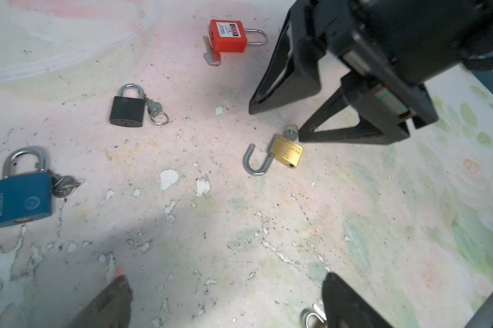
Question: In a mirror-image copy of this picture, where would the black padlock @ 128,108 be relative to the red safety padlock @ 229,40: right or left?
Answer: right

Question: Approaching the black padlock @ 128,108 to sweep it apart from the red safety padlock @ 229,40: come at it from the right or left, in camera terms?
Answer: right

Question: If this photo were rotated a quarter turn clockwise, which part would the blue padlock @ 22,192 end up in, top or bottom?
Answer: top

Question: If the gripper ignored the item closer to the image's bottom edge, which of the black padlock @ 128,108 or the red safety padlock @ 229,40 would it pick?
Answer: the red safety padlock

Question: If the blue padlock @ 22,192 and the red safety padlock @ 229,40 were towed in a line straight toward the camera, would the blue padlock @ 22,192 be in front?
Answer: yes

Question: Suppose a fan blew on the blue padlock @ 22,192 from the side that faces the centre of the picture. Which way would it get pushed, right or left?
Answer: left

